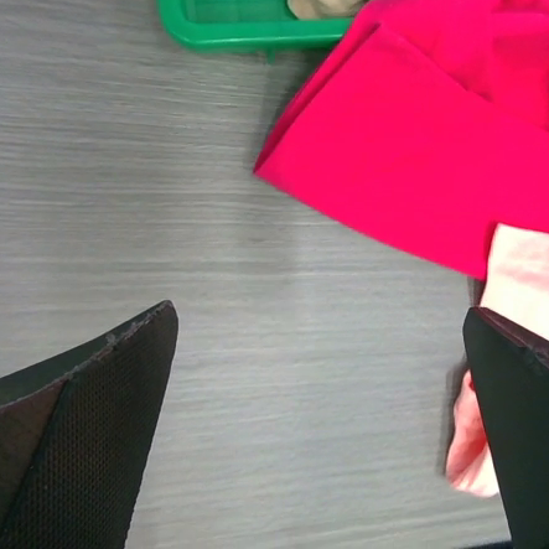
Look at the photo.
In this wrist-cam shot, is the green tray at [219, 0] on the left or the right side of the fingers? left
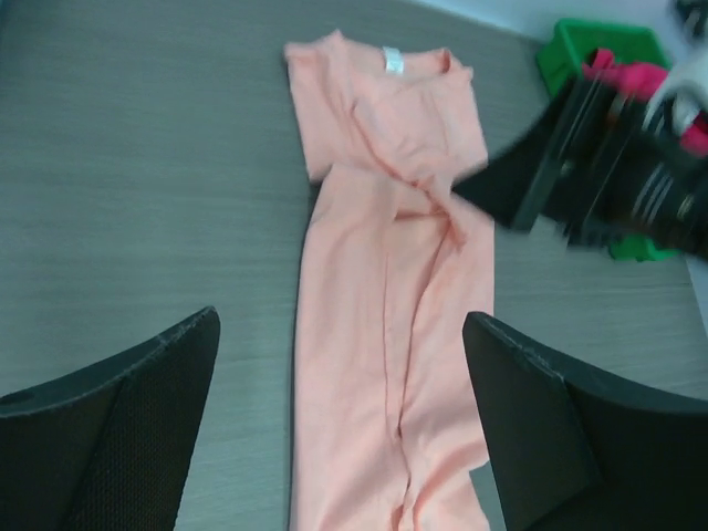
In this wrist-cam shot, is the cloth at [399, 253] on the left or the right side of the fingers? right
